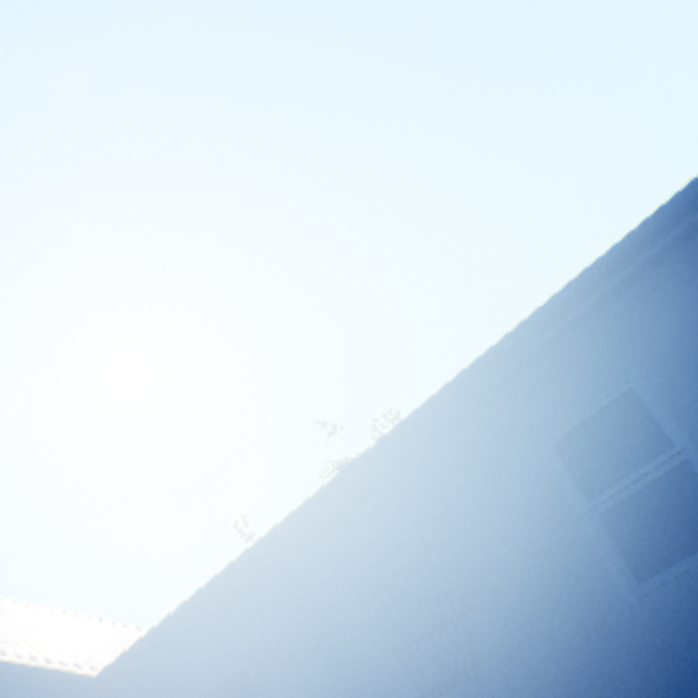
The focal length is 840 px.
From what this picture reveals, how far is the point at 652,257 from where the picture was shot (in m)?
7.65

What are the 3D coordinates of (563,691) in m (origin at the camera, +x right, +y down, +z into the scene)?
(1.58, 2.68, 6.89)

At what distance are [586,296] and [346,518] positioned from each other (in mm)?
3319

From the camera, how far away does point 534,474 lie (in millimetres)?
7774

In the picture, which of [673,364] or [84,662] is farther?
[84,662]

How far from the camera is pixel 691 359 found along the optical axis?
7241 mm

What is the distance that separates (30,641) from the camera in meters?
11.8

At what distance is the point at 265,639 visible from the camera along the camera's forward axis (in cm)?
922

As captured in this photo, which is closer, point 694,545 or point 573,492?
point 573,492

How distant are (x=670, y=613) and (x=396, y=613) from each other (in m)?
2.52

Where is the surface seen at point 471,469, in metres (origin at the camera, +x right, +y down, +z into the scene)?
(1.06, 1.15, 8.23)

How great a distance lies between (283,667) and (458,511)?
265 cm

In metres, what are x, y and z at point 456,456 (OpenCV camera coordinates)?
(0.94, 1.06, 8.41)

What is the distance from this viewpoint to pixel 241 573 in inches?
370

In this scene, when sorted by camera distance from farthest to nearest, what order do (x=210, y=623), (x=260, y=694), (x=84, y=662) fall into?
(x=84, y=662) > (x=210, y=623) > (x=260, y=694)

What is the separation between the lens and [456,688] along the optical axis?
24.6 ft

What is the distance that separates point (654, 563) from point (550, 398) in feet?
30.2

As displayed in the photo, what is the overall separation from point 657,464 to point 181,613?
18.2ft

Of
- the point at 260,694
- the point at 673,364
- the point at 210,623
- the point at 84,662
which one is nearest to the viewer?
the point at 673,364

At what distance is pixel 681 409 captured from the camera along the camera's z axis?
7.14m

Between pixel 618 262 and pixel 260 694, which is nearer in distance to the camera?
pixel 618 262

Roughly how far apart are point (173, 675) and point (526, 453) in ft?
17.4

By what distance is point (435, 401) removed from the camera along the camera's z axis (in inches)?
325
